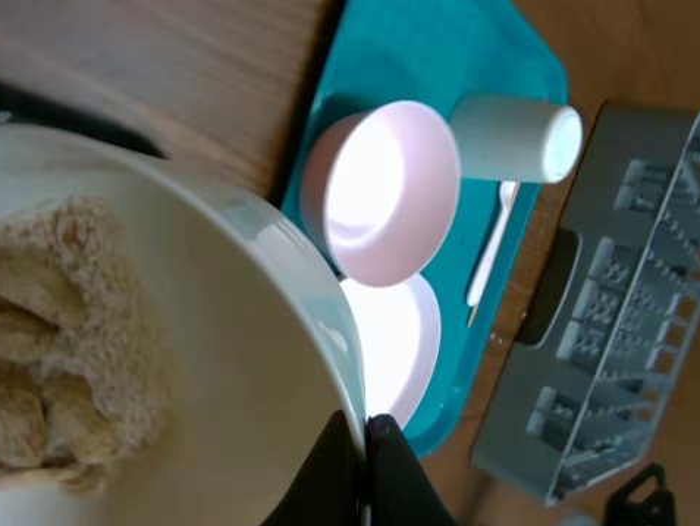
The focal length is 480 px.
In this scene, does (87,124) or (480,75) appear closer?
(87,124)

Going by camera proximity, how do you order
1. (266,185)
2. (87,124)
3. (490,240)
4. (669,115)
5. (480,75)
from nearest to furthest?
1. (87,124)
2. (266,185)
3. (480,75)
4. (490,240)
5. (669,115)

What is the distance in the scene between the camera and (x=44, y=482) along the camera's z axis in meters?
0.128

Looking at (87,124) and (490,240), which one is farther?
(490,240)

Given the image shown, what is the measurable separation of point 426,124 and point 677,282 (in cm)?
73.1

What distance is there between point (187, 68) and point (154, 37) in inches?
0.77

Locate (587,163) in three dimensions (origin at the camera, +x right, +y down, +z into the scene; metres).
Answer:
(0.292, -0.122, 0.575)

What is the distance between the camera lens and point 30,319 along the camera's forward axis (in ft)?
0.423

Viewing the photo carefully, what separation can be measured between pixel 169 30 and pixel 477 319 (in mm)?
391

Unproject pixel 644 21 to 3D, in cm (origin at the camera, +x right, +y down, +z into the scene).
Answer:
(37.4, -30.6, 58.8)

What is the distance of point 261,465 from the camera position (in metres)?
0.141

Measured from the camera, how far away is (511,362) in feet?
1.943

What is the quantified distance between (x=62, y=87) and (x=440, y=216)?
0.239 meters

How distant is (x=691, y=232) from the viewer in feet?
2.429

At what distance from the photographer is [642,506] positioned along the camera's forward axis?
52.0 cm

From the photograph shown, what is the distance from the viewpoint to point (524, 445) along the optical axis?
562 millimetres

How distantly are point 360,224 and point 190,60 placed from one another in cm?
15.5

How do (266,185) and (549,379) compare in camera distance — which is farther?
(549,379)

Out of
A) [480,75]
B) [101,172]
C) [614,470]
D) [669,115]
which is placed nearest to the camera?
[101,172]

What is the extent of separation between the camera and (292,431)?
0.448 feet

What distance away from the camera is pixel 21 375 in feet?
0.433

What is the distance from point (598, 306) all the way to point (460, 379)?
0.188 meters

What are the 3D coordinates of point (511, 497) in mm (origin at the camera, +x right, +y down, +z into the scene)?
(258, 373, 747)
